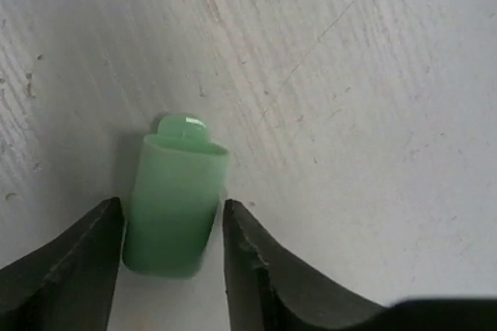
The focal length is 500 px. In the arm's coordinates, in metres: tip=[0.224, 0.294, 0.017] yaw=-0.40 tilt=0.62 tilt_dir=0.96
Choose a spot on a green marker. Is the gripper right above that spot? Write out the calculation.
Green marker: pixel (181, 172)
Going straight down, the gripper lands at: (170, 210)
Error right in the picture: about 0.002 m
Error up in the picture: about 0.015 m
Picture right, in the arm's axes = (cos(yaw), sin(yaw)) = (cos(-0.40), sin(-0.40)) = (0.921, -0.389)
Picture up, in the arm's axes = (-sin(yaw), cos(yaw)) = (0.389, 0.921)
Move = error right * picture right + error up * picture up = 0.002 * (0.921, -0.389) + 0.015 * (0.389, 0.921) = (0.008, 0.013) m
Target = tip + move = (0.224, 0.294) + (0.008, 0.013) = (0.232, 0.307) m
Distance to move = sqrt(0.008^2 + 0.013^2) = 0.015 m
Lined up (within 0.02 m)? 0.015 < 0.02, so yes
